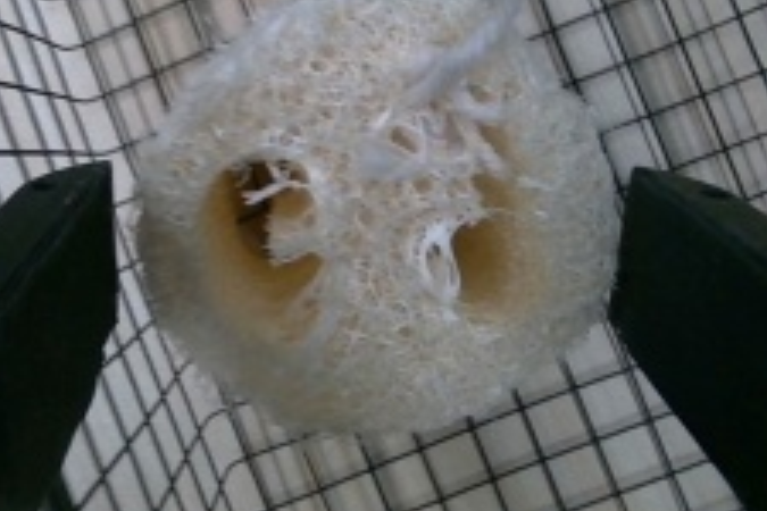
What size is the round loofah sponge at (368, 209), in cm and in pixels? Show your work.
True size: about 5.9 cm
Endpoints: (243, 35), (504, 397)
Size in the image = sqrt((504 - 243)^2 + (397 - 35)^2) = 446 px
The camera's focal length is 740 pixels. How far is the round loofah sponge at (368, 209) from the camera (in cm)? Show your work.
Depth = focal length * true size / size in the image = 740 * 5.9 / 446 = 9.8 cm
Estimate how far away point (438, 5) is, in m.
0.088
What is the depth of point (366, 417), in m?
0.100
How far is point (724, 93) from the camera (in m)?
0.170
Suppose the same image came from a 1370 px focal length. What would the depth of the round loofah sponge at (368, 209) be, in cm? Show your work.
Depth = focal length * true size / size in the image = 1370 * 5.9 / 446 = 18.1 cm
